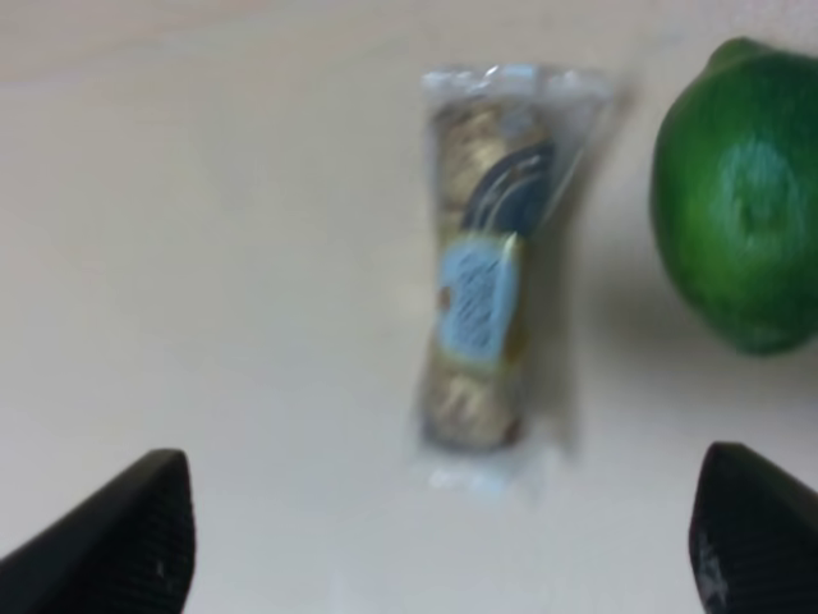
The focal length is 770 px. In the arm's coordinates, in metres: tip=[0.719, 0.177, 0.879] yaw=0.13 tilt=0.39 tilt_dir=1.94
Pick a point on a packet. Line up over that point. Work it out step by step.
Packet: pixel (487, 275)
Going straight down, the gripper lands at: (459, 408)
Offset right in the image ~ 0.008 m
Offset up in the image ~ 0.037 m
Image right, in the arm's axes = (cos(yaw), sin(yaw)) = (cos(0.13), sin(0.13)) = (0.992, 0.130)
Image up, in the arm's axes = (-sin(yaw), cos(yaw)) = (-0.130, 0.992)
Move = offset right * image right + offset up * image up = 0.008 * (0.992, 0.130) + 0.037 * (-0.130, 0.992) = (0.003, 0.038) m
Target = tip + move = (0.719, 0.177) + (0.003, 0.038) = (0.722, 0.215) m
Distance to move = sqrt(0.003**2 + 0.038**2) = 0.038 m
Lined up to begin with (within 0.02 m)? 0.038 >= 0.02, so no
